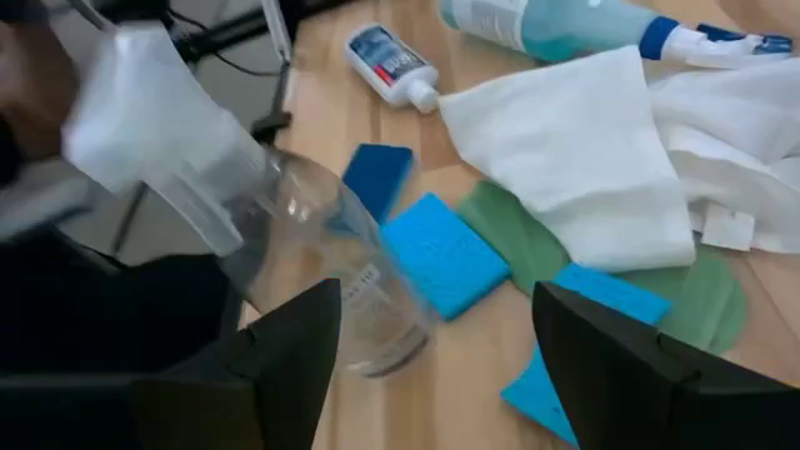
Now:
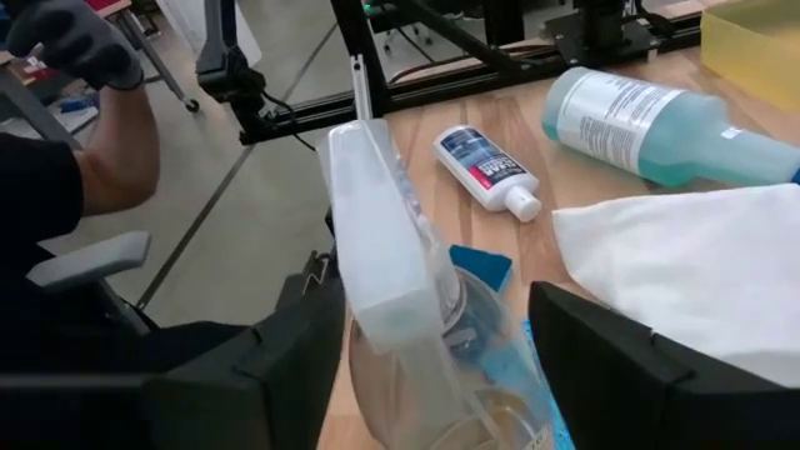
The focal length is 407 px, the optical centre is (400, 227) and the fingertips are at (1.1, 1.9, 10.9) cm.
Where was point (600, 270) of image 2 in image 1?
[482, 148]
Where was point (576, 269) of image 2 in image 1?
[464, 150]
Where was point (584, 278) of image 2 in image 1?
[470, 157]
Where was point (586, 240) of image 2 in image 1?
[469, 122]
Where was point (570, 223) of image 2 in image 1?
[453, 107]
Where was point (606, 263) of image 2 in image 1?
[487, 140]
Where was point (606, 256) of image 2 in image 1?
[487, 135]
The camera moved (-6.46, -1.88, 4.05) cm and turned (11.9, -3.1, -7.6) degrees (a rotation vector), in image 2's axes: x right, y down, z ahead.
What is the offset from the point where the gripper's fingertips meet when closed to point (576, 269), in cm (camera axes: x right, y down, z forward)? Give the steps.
In image 1: (464, 150)
Lens distortion: small
Corrected for the turn = (464, 150) rotated by (-11.9, 3.1, 7.6) degrees = (490, 245)
Parallax in x = 490 - 576 = -86 px
Pixels from centre = 490 - 400 = 90 px
Depth = (focal length * move right - pixels from centre * move ahead) / parallax = (407 * (-6.46) - 90 * 4.05) / (-86) = (-2629.22 - 364.5) / (-86) = -2993.72 / (-86) = 34.8 cm
Right of the camera ≈ 15.2 cm
Down from the camera ≈ 3.6 cm
From the fingertips = (right, down, depth) - fingertips = (15.2, 3.6, 34.8) - (1.1, 1.9, 10.9) = (14.1, 1.7, 23.9) cm
Between the fingers? no
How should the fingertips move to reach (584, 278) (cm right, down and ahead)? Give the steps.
In image 1: (470, 157)
Lens distortion: small
Corrected for the turn = (470, 157) rotated by (-11.9, 3.1, 7.6) degrees = (495, 253)
Parallax in x = 495 - 584 = -89 px
Pixels from centre = 495 - 400 = 95 px
Depth = (focal length * move right - pixels from centre * move ahead) / parallax = (407 * (-6.46) - 95 * 4.05) / (-89) = (-2629.22 - 384.75) / (-89) = -3013.97 / (-89) = 33.9 cm
Right of the camera = (x - centre x) * depth / focal length = (584 - 400) * 33.9 / 407 = 15.3 cm
Down from the camera = (y - centre y) * depth / focal length = (278 - 227) * 33.9 / 407 = 4.2 cm
From the fingertips = (right, down, depth) - fingertips = (15.3, 4.2, 33.9) - (1.1, 1.9, 10.9) = (14.2, 2.3, 23.0) cm
Between the fingers? no
